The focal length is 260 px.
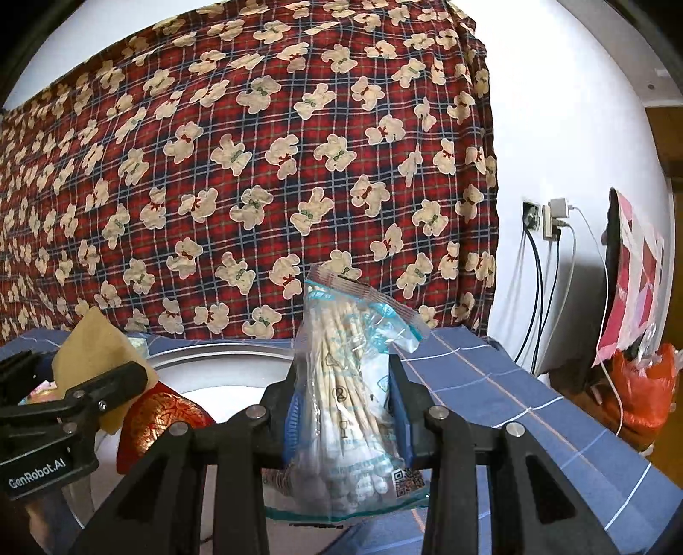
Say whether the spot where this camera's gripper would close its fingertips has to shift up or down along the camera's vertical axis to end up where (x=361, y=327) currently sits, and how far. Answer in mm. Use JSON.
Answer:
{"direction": "up", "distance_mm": 21}

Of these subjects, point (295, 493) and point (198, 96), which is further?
point (198, 96)

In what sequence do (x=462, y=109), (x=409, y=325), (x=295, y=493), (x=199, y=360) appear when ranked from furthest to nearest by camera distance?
(x=462, y=109) → (x=199, y=360) → (x=409, y=325) → (x=295, y=493)

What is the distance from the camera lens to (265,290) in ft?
1.500

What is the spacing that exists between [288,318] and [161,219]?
0.303 meters

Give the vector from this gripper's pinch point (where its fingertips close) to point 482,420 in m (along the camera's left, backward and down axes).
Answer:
(-0.153, -0.111, 0.105)

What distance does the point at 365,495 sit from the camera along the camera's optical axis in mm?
70

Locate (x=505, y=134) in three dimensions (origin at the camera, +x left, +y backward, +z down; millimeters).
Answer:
(-402, -472, -398)

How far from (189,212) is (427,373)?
18.41 inches

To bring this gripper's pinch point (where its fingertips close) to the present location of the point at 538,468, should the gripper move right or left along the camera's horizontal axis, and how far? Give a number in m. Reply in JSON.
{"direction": "right", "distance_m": 0.054}

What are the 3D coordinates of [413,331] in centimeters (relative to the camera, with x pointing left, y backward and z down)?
(-3.4, -12.5, 1.8)

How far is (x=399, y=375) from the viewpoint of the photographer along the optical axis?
3.96 inches

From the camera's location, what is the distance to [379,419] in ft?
0.292

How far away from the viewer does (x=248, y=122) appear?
361 millimetres

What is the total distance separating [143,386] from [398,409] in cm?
13.0

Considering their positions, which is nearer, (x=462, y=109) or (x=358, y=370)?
(x=358, y=370)

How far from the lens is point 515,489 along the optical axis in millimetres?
41

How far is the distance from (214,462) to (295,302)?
41.2 centimetres

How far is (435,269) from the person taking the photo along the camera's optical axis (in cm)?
49.7

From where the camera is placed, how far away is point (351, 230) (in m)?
0.453

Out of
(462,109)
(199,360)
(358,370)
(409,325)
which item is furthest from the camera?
(462,109)

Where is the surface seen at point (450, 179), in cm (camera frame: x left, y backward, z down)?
(-21.6, -46.5, -23.4)

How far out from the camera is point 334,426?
8.5 cm

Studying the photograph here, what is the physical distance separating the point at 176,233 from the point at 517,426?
1.636ft

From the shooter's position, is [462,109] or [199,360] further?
[462,109]

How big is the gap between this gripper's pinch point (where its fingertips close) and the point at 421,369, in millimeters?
274

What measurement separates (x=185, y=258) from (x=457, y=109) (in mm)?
622
